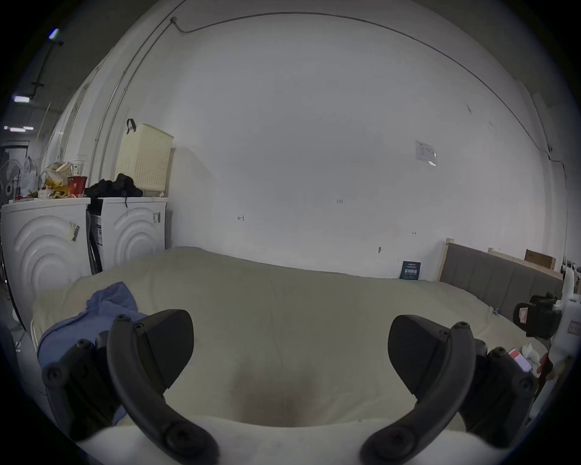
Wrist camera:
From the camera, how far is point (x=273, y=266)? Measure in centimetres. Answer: 106.9
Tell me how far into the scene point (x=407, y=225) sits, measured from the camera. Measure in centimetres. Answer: 106.3
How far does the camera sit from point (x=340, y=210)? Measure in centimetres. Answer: 109.4
